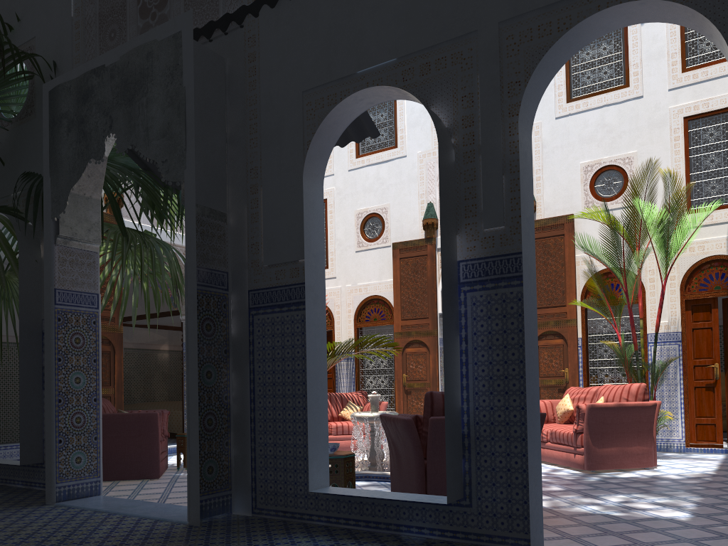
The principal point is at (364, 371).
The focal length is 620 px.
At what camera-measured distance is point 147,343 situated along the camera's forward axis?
1009cm

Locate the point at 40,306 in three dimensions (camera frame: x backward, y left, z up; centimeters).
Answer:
(-405, 211, 42)

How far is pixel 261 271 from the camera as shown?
3025 millimetres

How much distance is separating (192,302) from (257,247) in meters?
0.43

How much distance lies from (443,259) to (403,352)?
5.43 m

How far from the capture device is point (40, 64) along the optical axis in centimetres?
409

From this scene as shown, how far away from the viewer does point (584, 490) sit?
159 inches

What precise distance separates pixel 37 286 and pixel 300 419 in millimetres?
2297

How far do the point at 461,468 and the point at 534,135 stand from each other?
18.7 ft

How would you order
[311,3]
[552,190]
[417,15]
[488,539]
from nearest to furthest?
[488,539] → [417,15] → [311,3] → [552,190]

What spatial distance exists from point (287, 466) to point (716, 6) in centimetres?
238

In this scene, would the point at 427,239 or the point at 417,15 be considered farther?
the point at 427,239

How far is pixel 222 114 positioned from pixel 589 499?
118 inches

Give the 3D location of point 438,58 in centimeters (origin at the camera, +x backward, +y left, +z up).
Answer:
(-252, -30, 126)

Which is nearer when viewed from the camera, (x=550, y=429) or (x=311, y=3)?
(x=311, y=3)

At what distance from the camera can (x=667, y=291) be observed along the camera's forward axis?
6.24 m

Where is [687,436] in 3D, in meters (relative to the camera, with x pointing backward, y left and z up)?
(-6.13, -3.18, -0.65)

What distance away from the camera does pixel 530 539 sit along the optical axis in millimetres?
2290

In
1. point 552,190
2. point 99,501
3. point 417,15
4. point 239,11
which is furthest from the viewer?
point 552,190

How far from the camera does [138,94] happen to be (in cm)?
308

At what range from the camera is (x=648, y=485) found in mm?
4263

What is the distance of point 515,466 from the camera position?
2.32m

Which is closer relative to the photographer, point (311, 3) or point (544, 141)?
point (311, 3)
